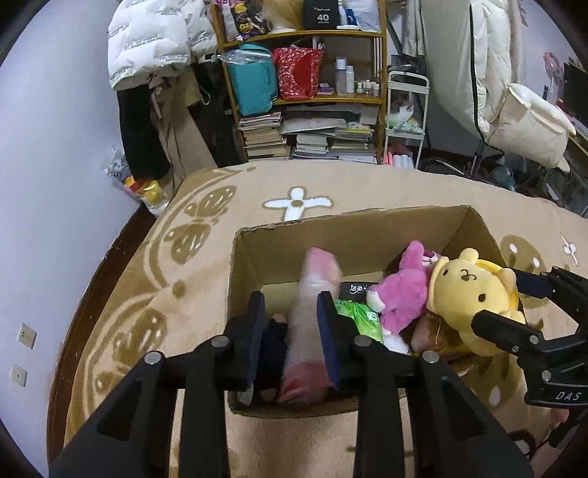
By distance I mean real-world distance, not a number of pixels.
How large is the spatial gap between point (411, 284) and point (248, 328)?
0.156 metres

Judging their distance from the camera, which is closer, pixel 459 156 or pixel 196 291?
pixel 196 291

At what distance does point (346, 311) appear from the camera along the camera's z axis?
6.77 inches

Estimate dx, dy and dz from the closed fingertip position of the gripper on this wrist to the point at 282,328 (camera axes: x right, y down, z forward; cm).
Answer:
(-0.6, 3.2, 3.1)

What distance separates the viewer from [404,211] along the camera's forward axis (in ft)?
0.601

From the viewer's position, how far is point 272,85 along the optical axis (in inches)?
31.37

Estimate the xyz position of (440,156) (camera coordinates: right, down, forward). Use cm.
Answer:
(92.9, -52.2, 111.9)

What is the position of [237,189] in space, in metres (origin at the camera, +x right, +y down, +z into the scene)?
(-0.106, -0.100, 0.434)

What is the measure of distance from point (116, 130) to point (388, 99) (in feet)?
4.156

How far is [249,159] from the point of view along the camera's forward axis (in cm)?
107.3

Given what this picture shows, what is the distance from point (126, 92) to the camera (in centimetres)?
57.9

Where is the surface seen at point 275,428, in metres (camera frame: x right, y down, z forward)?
(-0.015, 0.188, 0.168)

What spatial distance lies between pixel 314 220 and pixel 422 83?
0.962 metres

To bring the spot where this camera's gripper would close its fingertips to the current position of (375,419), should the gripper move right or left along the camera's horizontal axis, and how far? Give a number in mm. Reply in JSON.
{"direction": "right", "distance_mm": 22}

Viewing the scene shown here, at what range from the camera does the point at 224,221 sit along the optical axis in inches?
14.59

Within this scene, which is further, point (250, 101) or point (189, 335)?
point (250, 101)

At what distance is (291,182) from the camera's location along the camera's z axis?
42.5 centimetres

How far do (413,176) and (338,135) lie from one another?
668mm

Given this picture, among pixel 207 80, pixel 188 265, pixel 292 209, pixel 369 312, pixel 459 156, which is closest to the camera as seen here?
pixel 369 312

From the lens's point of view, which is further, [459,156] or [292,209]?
[459,156]

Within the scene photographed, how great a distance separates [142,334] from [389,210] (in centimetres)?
33.5

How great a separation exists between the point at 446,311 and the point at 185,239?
0.383 meters

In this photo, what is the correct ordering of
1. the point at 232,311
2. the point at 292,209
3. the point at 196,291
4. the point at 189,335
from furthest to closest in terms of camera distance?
the point at 292,209 > the point at 196,291 > the point at 189,335 > the point at 232,311

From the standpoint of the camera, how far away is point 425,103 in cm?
72.7

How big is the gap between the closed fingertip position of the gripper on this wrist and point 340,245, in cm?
10.0

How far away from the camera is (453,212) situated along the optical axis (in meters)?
0.186

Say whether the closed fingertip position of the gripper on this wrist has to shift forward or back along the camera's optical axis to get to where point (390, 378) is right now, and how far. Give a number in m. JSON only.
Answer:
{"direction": "back", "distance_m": 0.074}
